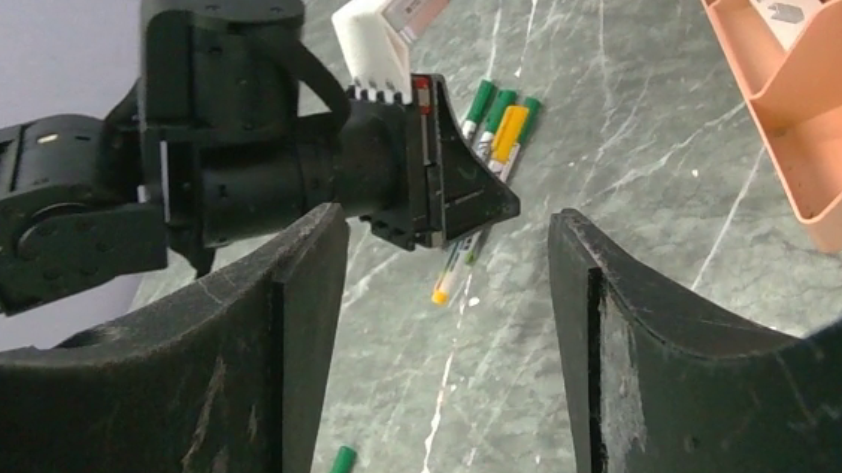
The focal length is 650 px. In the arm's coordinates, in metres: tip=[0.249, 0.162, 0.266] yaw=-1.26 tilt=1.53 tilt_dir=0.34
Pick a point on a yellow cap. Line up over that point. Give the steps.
Yellow cap: pixel (515, 112)
Where the gripper would land: (768, 442)
Error right in the picture ≈ -0.123 m
Error up in the picture ≈ 0.255 m
Picture right, in the arm's axes = (cos(yaw), sin(yaw)) = (cos(-1.26), sin(-1.26)) = (0.306, -0.952)
Picture up, in the arm's axes = (-sin(yaw), cos(yaw)) = (0.952, 0.306)
Move = error right × picture right + error up × picture up = -0.123 × (0.306, -0.952) + 0.255 × (0.952, 0.306) = (0.205, 0.195) m
New position = tip + move = (0.249, 0.162) + (0.205, 0.195) = (0.454, 0.357) m
Distance to move = √(0.205² + 0.195²) = 0.283 m
Lined up before moving (within 0.02 m)? 0.283 ≥ 0.02, so no
